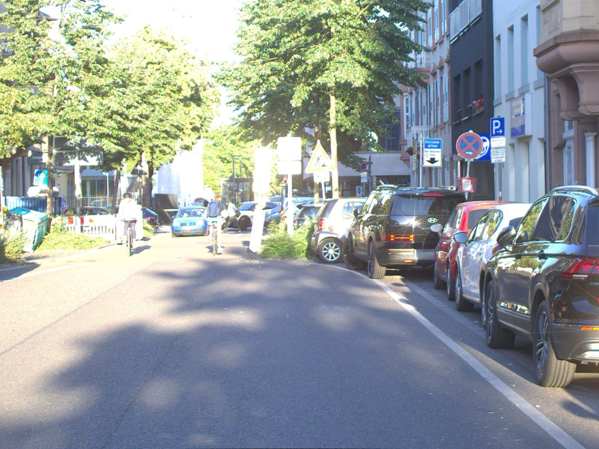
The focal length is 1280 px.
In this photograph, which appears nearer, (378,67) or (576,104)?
(576,104)

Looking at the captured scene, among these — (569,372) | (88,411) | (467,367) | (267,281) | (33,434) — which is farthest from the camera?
(267,281)

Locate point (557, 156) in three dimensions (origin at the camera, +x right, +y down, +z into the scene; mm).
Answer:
(6737, -1757, 33540)

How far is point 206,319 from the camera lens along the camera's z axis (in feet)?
55.0

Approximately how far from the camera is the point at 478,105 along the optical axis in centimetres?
4532

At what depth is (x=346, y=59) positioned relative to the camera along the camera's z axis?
115ft

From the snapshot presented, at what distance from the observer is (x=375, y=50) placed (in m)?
34.0

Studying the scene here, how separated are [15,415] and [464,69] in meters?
40.2

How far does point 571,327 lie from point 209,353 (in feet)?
14.9

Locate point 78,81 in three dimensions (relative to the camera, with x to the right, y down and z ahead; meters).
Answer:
(-7.88, -5.06, 45.70)

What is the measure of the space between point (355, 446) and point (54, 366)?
4.73m

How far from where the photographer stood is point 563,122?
104ft

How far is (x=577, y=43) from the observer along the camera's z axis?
80.1 feet

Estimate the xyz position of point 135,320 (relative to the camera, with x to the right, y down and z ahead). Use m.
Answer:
(-2.14, 1.24, 16.69)

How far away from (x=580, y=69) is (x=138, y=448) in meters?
18.6

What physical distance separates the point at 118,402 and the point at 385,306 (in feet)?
30.8

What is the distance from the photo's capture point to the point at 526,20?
3645 centimetres

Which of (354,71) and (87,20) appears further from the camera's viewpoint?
(87,20)

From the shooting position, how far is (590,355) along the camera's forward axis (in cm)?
969

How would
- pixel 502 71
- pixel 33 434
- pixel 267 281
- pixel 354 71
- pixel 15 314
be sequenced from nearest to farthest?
pixel 33 434 < pixel 15 314 < pixel 267 281 < pixel 354 71 < pixel 502 71

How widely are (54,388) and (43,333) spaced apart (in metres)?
4.58

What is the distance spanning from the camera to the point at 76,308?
1855 centimetres

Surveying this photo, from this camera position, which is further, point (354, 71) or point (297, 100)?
point (297, 100)
